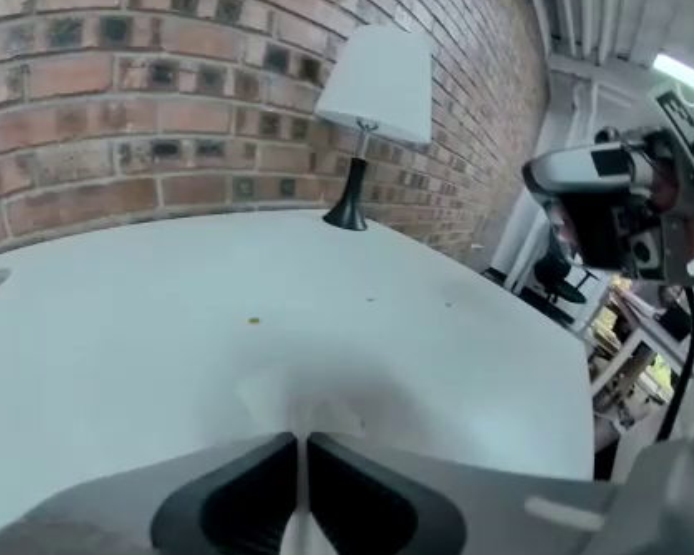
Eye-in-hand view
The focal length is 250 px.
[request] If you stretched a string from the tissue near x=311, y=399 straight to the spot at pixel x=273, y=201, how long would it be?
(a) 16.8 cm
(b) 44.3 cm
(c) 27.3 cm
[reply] b
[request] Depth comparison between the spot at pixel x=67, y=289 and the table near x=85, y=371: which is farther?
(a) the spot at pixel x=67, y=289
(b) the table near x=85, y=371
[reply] a
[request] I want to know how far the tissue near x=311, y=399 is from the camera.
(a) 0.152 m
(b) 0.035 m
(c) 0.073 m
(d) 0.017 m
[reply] a
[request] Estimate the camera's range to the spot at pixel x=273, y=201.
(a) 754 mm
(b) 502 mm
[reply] b
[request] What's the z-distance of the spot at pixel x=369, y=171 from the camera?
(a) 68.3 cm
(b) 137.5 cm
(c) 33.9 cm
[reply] a
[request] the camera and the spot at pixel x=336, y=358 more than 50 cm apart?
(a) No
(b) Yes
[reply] a
